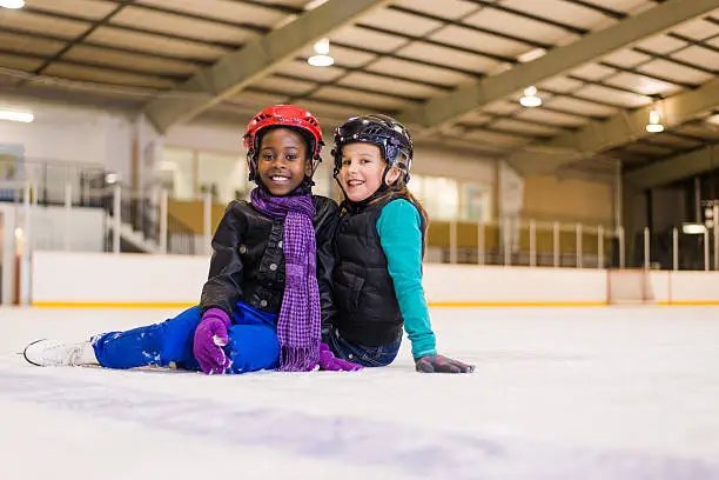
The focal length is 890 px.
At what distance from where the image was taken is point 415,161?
61.9 ft

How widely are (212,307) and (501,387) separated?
106 centimetres

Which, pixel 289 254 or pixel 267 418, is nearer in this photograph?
pixel 267 418

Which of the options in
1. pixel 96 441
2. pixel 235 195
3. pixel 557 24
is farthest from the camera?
pixel 557 24

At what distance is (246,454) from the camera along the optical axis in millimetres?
1851

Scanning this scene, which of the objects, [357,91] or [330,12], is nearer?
[330,12]

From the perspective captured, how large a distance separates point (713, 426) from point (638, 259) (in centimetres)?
1765

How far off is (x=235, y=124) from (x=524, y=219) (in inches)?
239

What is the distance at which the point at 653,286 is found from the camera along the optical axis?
61.7ft

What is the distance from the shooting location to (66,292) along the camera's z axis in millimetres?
13227

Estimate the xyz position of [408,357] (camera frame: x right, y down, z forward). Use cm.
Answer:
(24, 57, 435)

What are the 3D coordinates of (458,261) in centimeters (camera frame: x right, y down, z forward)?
(179, 39, 1612)

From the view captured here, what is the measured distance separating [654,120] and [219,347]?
21.6m

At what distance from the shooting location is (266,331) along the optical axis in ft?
10.9

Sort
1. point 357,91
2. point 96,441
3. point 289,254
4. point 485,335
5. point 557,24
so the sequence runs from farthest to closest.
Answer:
point 357,91 > point 557,24 > point 485,335 > point 289,254 > point 96,441

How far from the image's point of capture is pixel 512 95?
19.8 metres

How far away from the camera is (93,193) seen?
13.7 meters

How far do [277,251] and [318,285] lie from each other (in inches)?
9.2

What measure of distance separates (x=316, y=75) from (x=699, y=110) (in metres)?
9.56

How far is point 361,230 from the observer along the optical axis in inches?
134

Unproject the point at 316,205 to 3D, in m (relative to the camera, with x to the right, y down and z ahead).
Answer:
(-0.17, -0.14, 3.53)

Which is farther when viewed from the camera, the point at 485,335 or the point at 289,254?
the point at 485,335

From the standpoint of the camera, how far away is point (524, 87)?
62.7 feet
